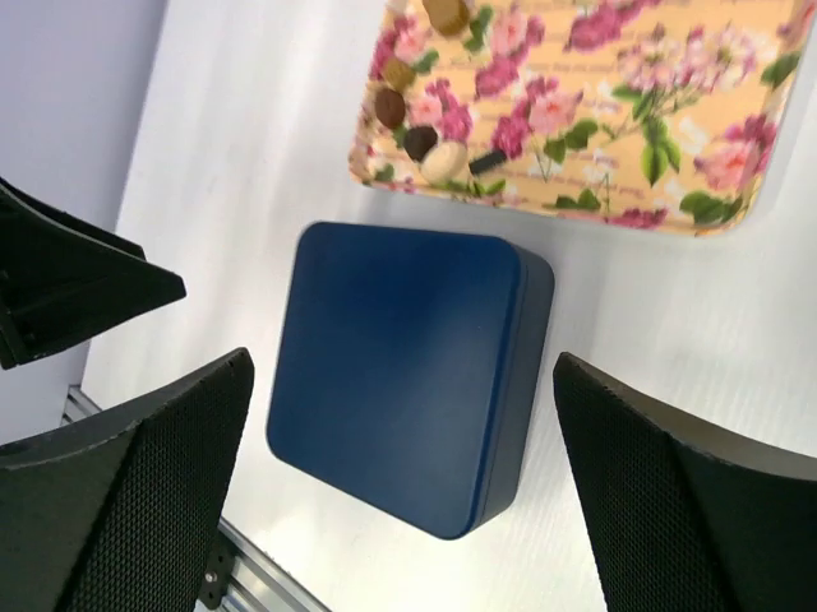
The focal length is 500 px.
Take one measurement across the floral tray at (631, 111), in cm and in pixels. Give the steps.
Physical size ≈ 29.5 cm
Opposite edges: (360, 117), (780, 117)
Size in the image = 780 − 360 = 420 px
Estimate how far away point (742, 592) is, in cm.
6.9
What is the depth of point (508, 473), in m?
0.32
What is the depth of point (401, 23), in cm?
41.8
